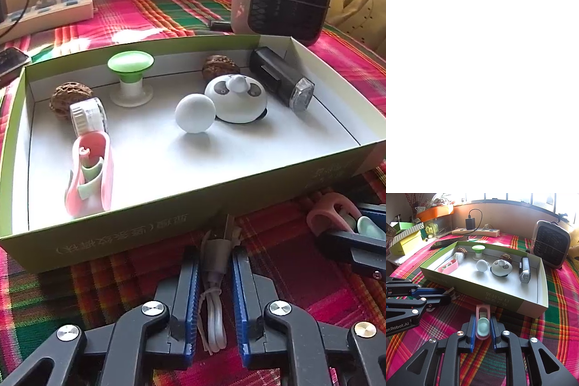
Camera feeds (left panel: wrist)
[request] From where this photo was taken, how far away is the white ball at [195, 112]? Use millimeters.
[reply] 167 millimeters
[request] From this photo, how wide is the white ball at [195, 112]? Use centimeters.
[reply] 2.5 centimeters
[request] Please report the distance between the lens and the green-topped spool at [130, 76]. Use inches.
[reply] 6.8 inches
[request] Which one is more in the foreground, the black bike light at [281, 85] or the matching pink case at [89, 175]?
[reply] the matching pink case
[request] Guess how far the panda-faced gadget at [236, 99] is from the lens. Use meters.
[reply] 0.185 meters
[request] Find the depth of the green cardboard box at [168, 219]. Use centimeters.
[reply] 11.6 centimeters
